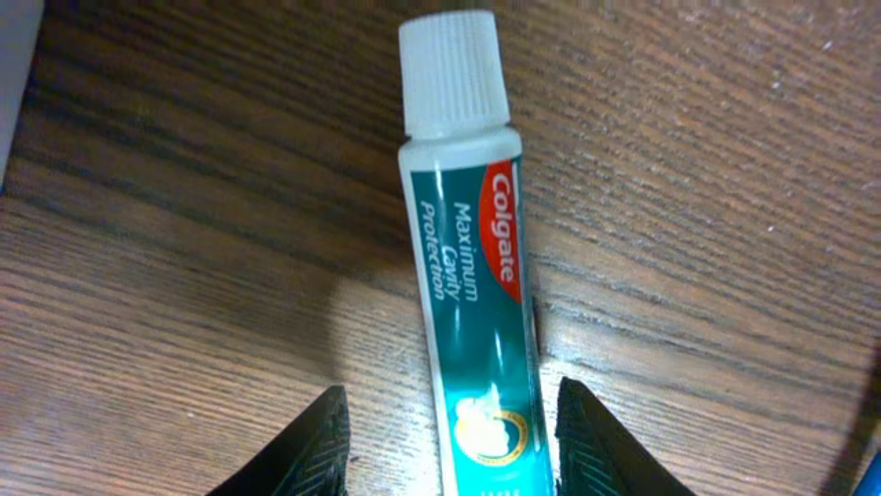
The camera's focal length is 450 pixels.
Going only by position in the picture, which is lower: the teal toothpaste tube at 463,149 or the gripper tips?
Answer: The gripper tips.
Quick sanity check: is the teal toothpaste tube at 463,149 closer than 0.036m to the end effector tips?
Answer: No.
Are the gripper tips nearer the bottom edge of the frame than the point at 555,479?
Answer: No.
